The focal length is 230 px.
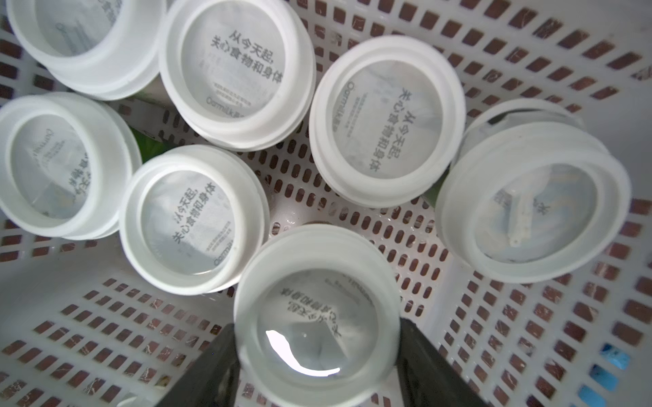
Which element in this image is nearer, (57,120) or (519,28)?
(519,28)

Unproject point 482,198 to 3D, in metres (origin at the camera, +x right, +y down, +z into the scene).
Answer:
(0.069, 0.000, 0.097)

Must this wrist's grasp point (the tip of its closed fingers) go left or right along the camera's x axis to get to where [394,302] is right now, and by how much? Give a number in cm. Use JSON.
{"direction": "right", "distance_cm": 2.8}

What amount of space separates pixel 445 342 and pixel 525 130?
6.00 inches

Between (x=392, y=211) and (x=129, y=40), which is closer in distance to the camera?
(x=129, y=40)

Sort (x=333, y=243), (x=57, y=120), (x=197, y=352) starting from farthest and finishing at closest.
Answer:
(x=197, y=352) → (x=57, y=120) → (x=333, y=243)

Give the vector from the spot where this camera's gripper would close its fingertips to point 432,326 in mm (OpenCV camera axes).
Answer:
(91, 46, 92)

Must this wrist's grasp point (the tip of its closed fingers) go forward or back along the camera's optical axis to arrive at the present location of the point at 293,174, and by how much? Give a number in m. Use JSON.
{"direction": "forward", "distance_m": 0.091}

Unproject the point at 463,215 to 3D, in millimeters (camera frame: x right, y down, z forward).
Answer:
(64, 7, 103)

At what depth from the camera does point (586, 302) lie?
0.112 meters

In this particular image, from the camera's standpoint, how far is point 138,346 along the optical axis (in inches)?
6.15

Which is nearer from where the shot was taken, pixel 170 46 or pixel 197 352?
pixel 170 46

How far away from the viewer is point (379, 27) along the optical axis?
0.114m

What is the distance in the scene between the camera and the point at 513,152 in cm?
9.3

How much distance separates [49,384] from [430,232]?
0.838 feet

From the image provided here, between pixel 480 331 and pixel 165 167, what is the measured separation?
21.1cm

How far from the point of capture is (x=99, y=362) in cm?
14.2

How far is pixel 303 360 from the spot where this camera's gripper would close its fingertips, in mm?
13

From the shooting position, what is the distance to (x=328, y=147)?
0.103 m

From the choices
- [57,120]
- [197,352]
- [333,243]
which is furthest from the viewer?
[197,352]

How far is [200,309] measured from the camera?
19.3 centimetres

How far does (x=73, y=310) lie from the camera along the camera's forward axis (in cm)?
16.0

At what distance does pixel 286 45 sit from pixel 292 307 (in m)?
0.104

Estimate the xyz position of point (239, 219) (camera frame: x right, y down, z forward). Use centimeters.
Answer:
(-3.8, 0.8, 10.7)

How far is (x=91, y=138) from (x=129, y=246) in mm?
51

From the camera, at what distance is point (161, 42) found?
10.2 centimetres

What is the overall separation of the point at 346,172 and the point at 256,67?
6.3cm
